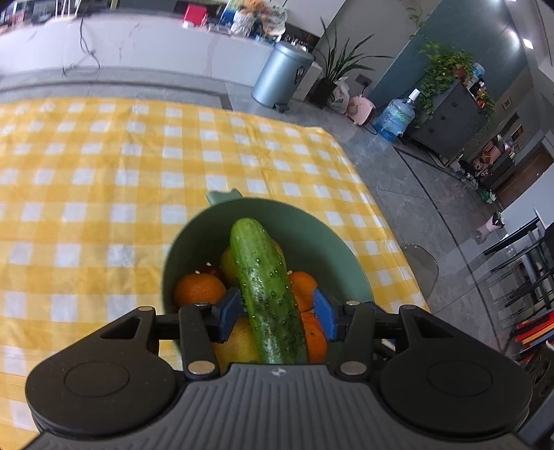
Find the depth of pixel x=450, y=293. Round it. 128 cm.
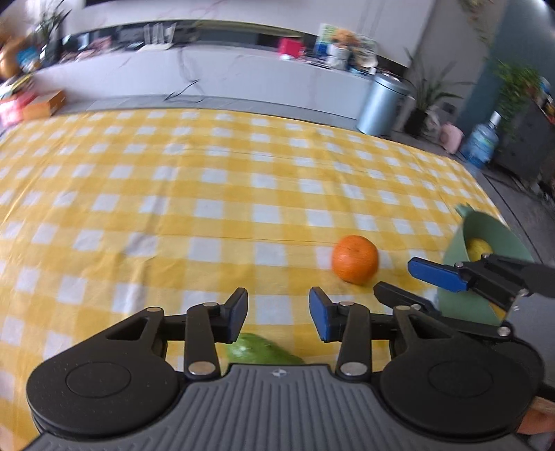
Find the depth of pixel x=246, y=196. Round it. 30 cm.
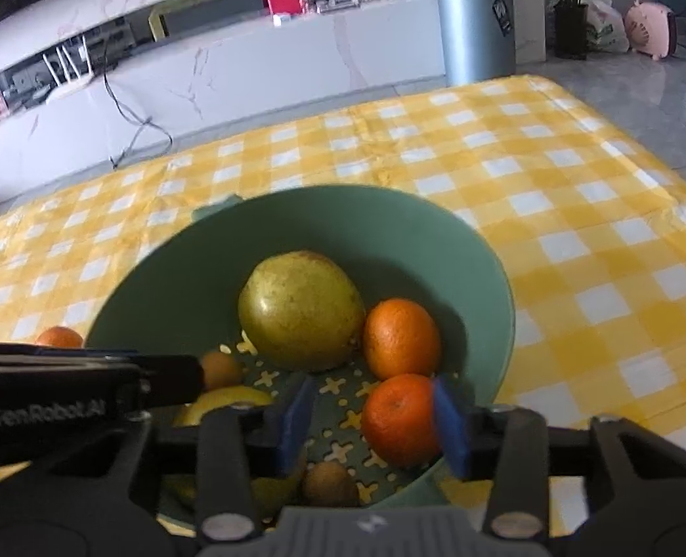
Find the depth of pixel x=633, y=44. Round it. 167 cm.
